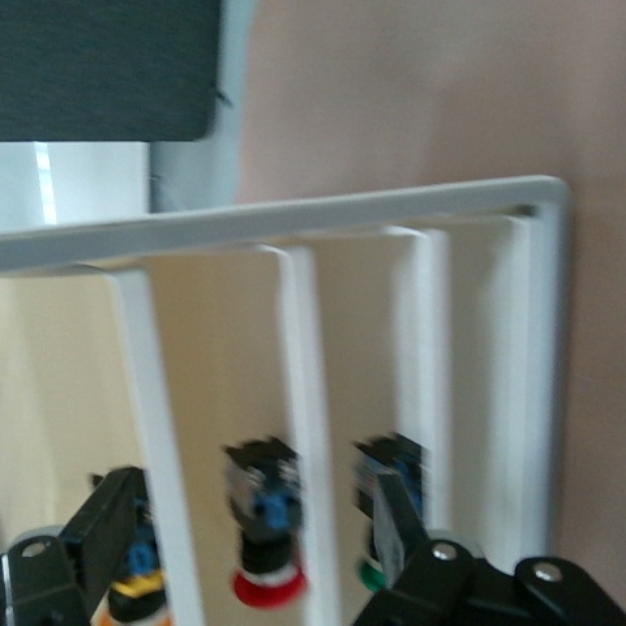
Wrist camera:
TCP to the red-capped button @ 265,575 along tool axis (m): 0.079
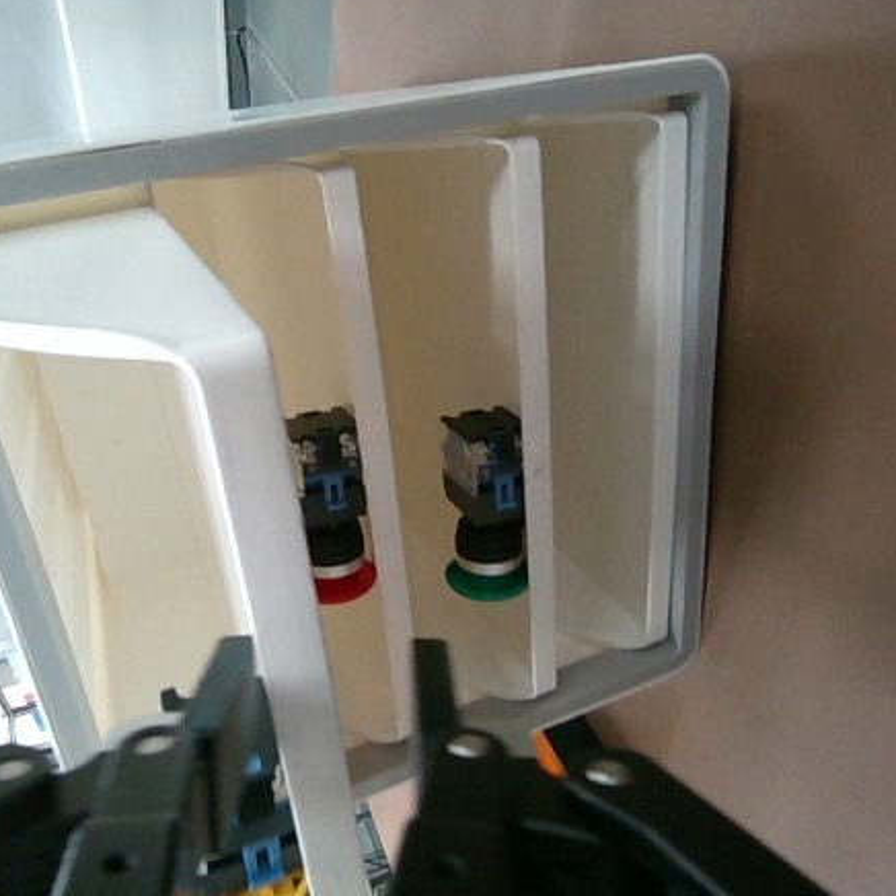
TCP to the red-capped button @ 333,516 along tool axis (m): 0.161
